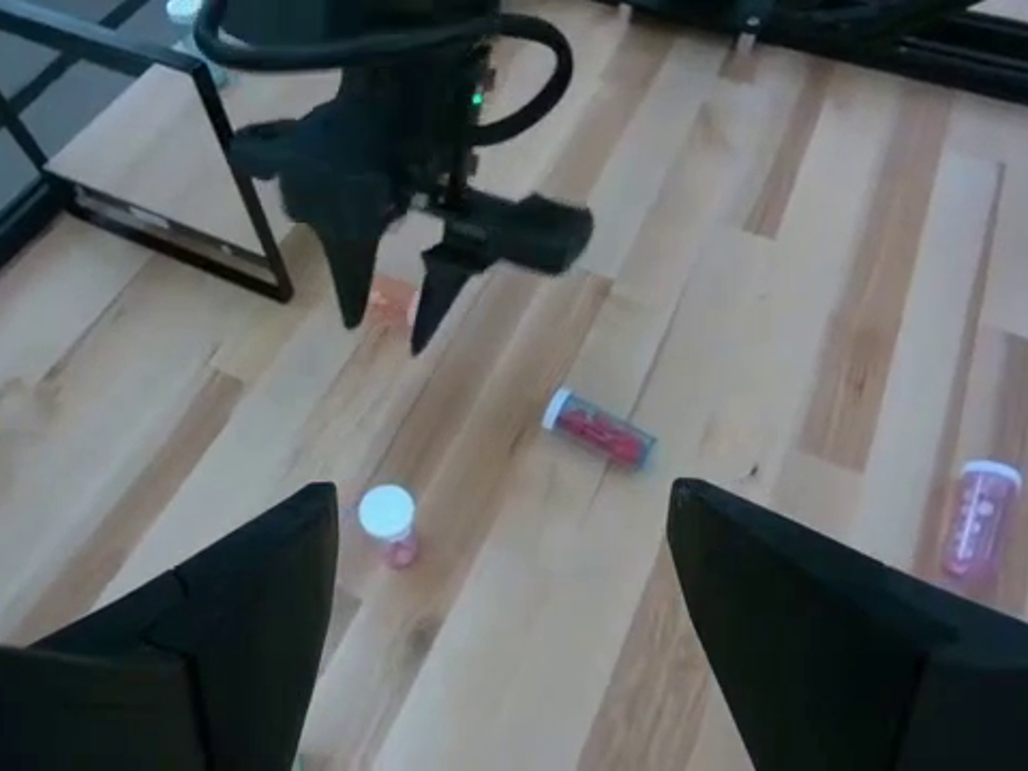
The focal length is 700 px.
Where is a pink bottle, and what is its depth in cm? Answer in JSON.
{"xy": [992, 480], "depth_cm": 36.7}
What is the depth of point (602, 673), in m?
0.348
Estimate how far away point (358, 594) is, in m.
0.374
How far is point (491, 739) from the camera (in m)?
0.336
